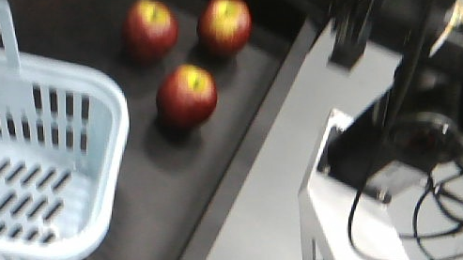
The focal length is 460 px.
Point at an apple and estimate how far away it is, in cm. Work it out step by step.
Pixel: (224, 26)
Edge pixels: (198, 20), (250, 31)
Size in the image = √((250 - 198)² + (31 - 20)²) = 53 px
Physical size ≈ 7.3 cm
Depth = focal length × physical size / size in the image = 460 × 7.3 / 53 = 63.4 cm
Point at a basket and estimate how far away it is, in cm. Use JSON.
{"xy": [5, 139], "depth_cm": 55.0}
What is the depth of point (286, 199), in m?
1.445
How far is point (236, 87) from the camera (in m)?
0.679
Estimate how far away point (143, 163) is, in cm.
59.6
